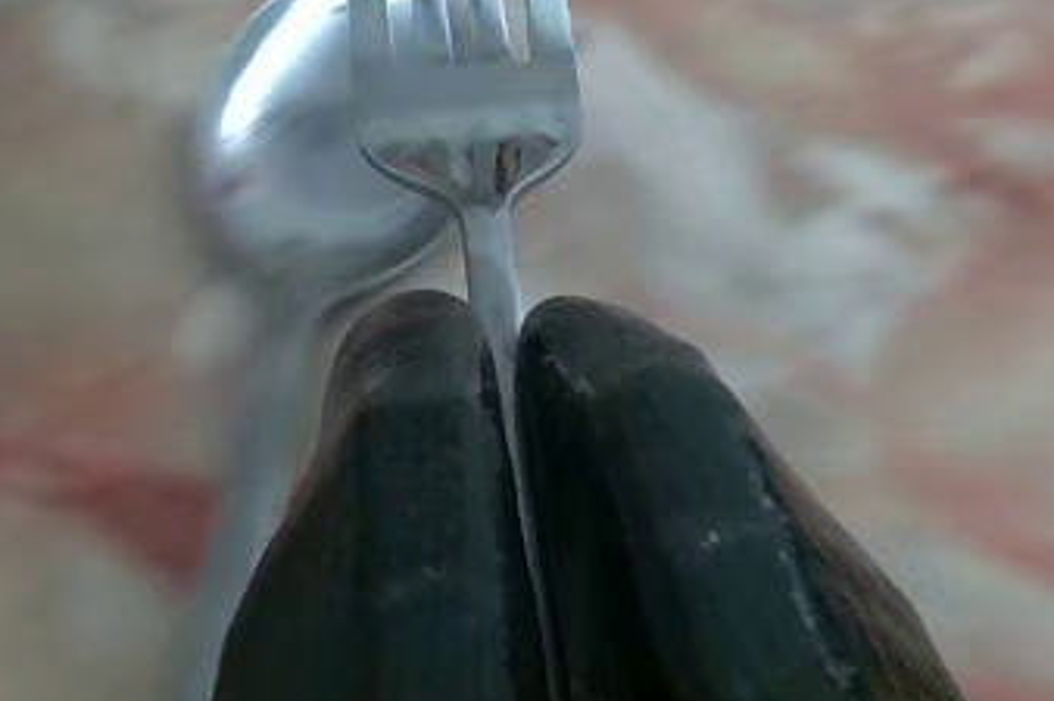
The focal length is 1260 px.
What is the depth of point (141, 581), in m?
0.135
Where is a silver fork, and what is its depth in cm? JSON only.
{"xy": [472, 119], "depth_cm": 13.4}
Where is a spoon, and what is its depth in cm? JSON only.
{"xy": [285, 191], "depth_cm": 16.9}
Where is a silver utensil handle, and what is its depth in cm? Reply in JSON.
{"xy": [235, 546], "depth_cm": 13.8}
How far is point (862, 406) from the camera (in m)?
0.150
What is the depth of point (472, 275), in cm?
12.5
